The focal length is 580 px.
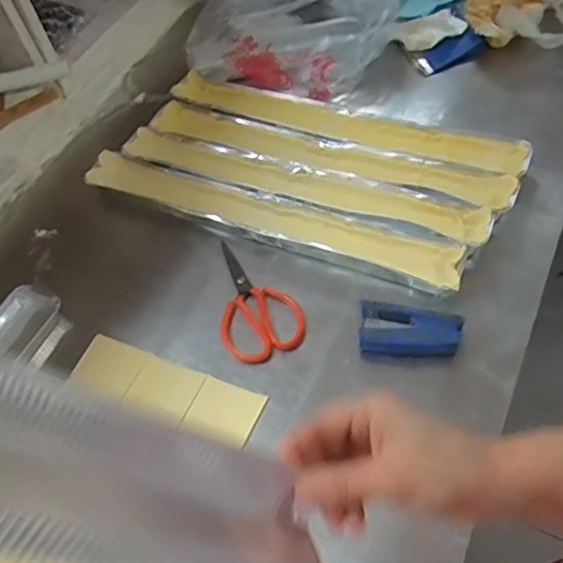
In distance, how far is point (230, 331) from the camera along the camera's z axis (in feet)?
2.399

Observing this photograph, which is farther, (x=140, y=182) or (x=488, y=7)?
(x=488, y=7)

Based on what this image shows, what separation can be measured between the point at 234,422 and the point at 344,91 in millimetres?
583

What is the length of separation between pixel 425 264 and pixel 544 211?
0.171 metres

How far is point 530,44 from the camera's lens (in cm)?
97.9

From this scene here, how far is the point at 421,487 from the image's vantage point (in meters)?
0.315

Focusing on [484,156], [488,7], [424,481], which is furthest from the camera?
[488,7]

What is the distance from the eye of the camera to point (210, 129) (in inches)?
36.79

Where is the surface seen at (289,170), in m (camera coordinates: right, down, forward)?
(0.012, -0.160, 0.844)

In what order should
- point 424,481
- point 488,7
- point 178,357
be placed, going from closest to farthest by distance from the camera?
point 424,481, point 178,357, point 488,7

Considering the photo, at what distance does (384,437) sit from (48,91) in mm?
859

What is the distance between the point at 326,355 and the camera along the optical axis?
69.1cm

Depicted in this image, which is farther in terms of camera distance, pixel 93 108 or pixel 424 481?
pixel 93 108

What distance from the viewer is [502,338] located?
674mm

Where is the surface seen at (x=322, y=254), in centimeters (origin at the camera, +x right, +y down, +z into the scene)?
(5.3, -3.5, 74.8)

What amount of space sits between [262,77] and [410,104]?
24.7cm

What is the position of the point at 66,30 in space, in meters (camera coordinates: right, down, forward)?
(-0.370, -0.433, 1.007)

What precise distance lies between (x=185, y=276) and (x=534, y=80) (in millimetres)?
647

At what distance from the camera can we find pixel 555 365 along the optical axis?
143.6 cm

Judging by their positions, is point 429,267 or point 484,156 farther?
point 484,156

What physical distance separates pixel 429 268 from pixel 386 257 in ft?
0.193

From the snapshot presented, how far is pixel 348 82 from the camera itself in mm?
957

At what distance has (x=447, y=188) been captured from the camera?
2.636 feet
